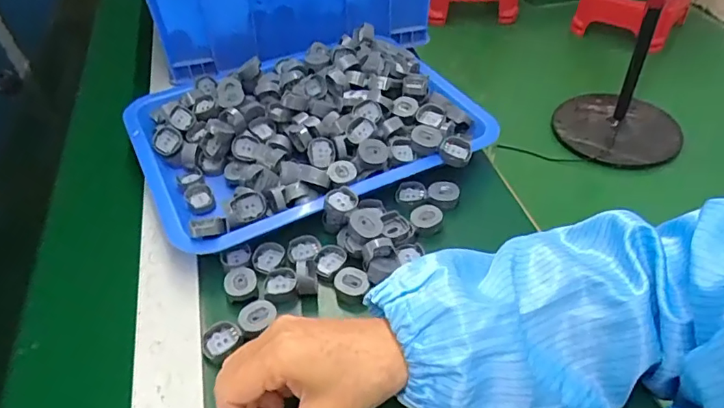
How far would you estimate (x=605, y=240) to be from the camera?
36.8 cm

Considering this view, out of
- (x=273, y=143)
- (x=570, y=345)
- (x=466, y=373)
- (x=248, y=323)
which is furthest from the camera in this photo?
(x=273, y=143)

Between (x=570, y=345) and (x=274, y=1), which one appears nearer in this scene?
(x=570, y=345)

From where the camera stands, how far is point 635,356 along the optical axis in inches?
12.92

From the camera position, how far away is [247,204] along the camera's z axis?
1.496 feet

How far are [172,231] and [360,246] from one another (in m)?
0.156

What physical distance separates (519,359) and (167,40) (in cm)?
53.3

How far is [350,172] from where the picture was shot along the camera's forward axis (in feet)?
1.565

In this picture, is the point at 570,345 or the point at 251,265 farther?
the point at 251,265

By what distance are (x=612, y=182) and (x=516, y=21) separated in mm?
979

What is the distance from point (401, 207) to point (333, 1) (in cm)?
30.7

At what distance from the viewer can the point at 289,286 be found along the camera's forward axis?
424mm

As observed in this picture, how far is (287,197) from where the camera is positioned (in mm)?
465

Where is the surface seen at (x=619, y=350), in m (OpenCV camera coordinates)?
(0.163, 0.093, 0.331)

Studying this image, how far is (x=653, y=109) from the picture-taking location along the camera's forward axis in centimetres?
172.1

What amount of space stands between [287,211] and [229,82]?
19.3cm

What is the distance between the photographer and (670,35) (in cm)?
195.9

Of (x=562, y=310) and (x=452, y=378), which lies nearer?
(x=452, y=378)

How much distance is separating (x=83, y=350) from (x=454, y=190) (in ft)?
1.122

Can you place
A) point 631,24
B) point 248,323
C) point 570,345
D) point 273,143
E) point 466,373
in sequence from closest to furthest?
point 466,373 < point 570,345 < point 248,323 < point 273,143 < point 631,24

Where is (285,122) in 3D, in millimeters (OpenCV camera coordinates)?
(-78, -84, 537)

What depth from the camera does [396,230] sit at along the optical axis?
0.451 metres

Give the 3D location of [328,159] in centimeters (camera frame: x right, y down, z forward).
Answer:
(-3.2, -4.2, 49.4)
